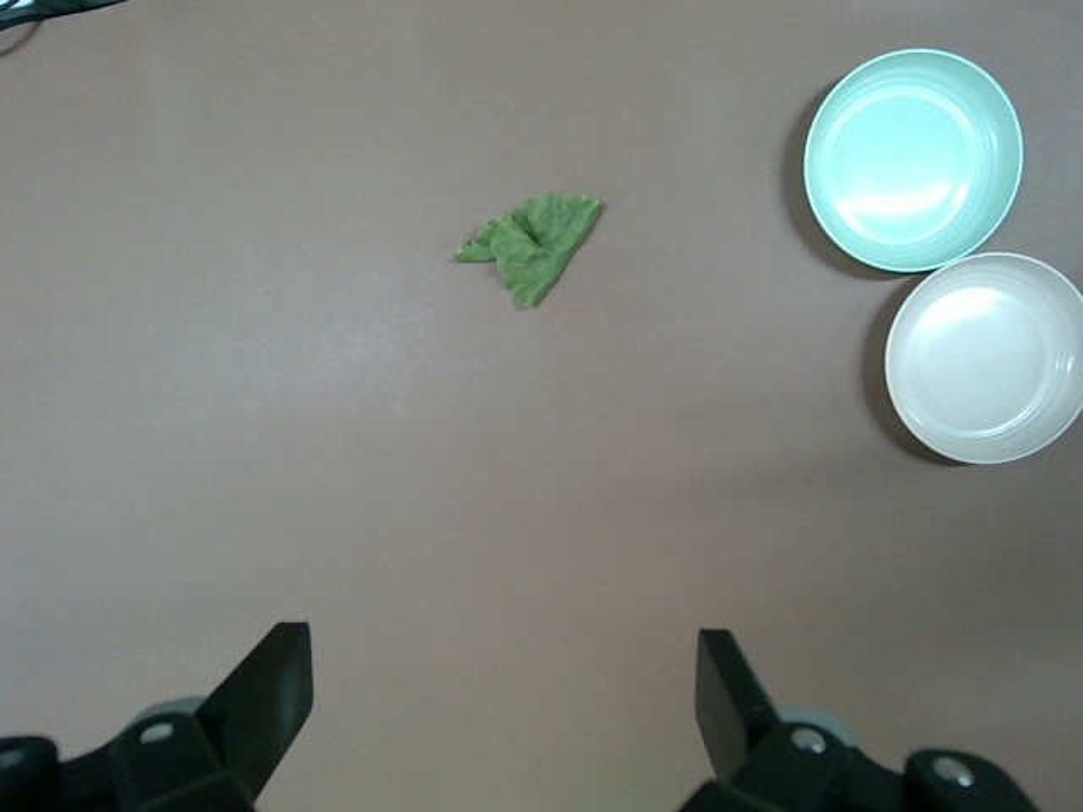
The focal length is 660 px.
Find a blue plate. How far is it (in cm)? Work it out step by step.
Location: (916, 139)
Endpoints: (863, 261), (963, 59)
Size in the image = sqrt((963 - 863)^2 + (261 - 59)^2) = 225 px
True size ≈ 19.8 cm
Depth = focal length * true size / size in the image = 660 * 19.8 / 225 = 58.1 cm
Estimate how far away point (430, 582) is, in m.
0.665
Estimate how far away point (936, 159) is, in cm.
61.4
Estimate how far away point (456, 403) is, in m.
0.649
